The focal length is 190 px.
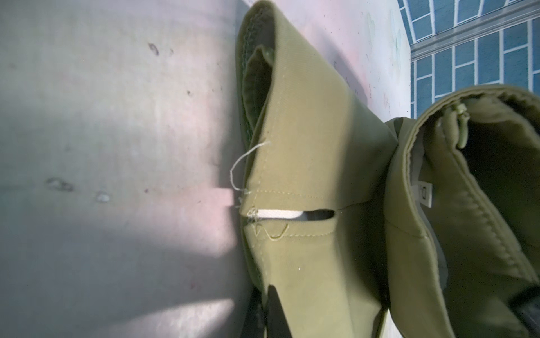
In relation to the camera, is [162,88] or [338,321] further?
[338,321]

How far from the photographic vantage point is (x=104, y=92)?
53mm

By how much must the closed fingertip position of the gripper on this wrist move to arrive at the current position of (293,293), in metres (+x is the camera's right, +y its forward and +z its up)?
(0.015, 0.007, -0.008)

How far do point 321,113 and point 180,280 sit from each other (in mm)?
91

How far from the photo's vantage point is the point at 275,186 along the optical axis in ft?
0.28

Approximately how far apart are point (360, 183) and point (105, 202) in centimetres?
14.3

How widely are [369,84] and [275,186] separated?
22.4 centimetres

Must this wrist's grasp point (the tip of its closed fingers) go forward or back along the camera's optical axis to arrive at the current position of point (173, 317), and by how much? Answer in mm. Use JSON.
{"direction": "back", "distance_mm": 28}

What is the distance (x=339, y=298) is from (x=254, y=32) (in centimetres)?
15.4

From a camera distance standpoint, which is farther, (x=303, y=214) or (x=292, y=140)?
(x=303, y=214)

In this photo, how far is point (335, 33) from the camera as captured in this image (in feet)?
0.53

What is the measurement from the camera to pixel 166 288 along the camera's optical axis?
6.5cm

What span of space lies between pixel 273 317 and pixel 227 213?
0.134 feet

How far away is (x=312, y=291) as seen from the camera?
0.366ft

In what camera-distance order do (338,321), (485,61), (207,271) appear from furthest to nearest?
(485,61) > (338,321) > (207,271)

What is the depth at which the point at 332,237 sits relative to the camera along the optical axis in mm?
127

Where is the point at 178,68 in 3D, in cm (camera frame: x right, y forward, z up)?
(-3.1, 6.7, 3.6)

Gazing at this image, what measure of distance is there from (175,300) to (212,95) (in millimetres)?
73

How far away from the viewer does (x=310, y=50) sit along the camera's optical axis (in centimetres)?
8.1

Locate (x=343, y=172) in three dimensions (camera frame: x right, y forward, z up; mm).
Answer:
(50, 120, 3)

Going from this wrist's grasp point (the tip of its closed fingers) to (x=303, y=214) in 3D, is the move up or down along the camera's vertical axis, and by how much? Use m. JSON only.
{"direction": "up", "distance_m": 0.029}

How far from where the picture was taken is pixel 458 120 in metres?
0.11

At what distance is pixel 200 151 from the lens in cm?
7.3

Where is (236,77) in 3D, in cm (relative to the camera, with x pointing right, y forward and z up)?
(-1.3, 8.5, 4.2)

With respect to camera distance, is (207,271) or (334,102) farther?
(334,102)

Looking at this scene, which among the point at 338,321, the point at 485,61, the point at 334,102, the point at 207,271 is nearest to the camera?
the point at 207,271

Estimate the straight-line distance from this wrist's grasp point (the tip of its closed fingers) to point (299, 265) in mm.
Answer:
22
